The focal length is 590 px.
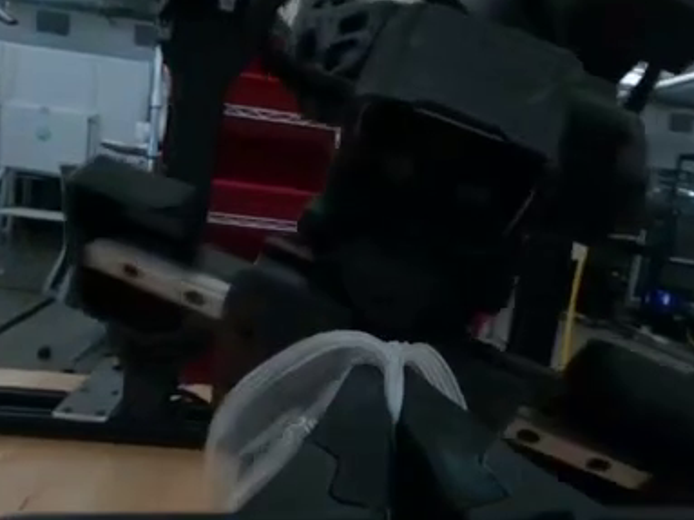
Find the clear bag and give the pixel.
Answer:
[267, 417]

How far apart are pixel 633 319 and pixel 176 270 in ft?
18.62

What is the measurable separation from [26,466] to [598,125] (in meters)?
0.49

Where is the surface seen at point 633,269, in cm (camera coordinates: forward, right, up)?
(536.2, 258.4, -8.8)

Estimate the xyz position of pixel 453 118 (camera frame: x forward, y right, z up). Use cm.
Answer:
(14.0, 2.5, 3.3)

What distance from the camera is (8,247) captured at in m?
4.41

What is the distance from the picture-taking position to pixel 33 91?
4.24m

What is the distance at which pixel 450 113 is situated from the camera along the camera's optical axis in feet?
0.46

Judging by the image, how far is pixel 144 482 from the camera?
46.0 cm

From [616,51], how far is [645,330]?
5.55m

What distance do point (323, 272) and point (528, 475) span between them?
3.90 inches

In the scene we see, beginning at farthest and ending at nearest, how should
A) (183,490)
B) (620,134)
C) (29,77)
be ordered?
1. (29,77)
2. (183,490)
3. (620,134)

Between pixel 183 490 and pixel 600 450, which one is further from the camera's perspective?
pixel 183 490

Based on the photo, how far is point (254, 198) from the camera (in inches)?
69.10

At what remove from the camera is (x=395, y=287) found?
6.27 inches

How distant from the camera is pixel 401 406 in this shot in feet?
0.28

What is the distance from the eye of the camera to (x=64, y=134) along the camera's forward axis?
14.023ft

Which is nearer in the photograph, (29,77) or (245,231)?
(245,231)
